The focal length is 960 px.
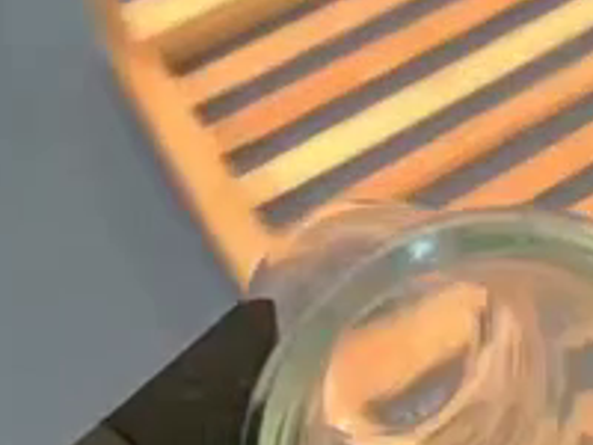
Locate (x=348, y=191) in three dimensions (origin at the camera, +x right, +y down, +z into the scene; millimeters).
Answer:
(22, -13, 391)

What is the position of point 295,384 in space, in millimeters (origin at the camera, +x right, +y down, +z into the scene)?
(0, 15, 89)

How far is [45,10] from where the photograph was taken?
1.442ft

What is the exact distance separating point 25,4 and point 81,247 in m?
0.124

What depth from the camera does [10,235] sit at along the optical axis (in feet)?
1.299

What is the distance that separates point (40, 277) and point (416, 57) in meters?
0.179

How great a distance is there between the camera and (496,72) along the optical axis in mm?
407

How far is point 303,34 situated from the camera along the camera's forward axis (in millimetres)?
420

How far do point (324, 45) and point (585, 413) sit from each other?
33.6 centimetres

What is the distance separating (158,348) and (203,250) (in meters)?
0.042

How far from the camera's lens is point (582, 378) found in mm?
98

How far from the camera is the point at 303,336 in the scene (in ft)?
0.292

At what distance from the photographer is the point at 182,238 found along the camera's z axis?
390mm

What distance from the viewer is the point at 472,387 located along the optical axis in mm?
102

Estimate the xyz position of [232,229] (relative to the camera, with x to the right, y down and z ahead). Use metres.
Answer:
(-0.023, 0.003, 0.370)

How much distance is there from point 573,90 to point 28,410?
0.827ft

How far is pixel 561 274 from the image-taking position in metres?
0.095
